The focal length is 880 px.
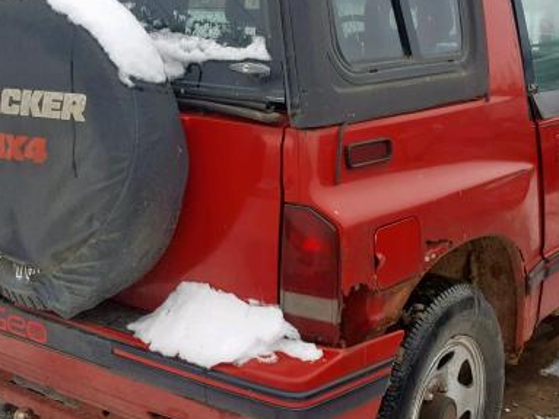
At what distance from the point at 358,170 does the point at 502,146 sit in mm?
790

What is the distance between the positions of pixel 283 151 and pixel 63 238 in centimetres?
59

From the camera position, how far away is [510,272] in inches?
117

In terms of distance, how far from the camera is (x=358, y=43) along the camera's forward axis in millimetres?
2363

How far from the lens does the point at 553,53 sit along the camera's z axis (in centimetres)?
333

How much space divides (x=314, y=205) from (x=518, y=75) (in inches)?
47.8

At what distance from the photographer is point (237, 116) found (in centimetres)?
222

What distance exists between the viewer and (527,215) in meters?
2.94

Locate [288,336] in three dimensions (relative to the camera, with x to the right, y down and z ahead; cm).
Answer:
(2, 31, 217)

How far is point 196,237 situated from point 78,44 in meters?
0.57

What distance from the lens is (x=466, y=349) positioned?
2721 mm

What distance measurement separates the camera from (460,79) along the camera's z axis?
2670 mm

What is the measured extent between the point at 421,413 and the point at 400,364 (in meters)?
0.29

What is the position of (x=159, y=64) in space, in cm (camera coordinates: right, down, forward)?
(-30, -37, 222)

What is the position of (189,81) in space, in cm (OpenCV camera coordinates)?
(-24, -34, 234)

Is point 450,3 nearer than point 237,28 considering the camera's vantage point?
No

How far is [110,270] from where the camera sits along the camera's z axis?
7.17 ft

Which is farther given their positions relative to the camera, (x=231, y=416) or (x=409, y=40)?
(x=409, y=40)

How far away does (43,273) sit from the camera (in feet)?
7.43

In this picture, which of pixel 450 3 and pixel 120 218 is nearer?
pixel 120 218

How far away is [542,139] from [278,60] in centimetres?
126
